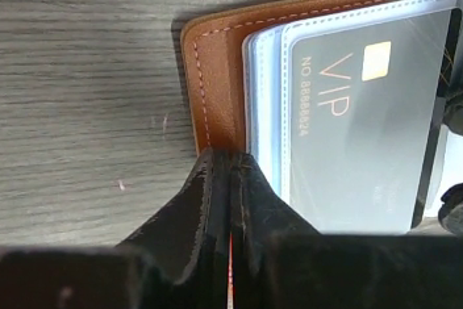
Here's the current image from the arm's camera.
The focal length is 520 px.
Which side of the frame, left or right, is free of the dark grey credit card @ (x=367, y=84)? Left.
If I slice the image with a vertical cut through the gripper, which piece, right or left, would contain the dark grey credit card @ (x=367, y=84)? Right.
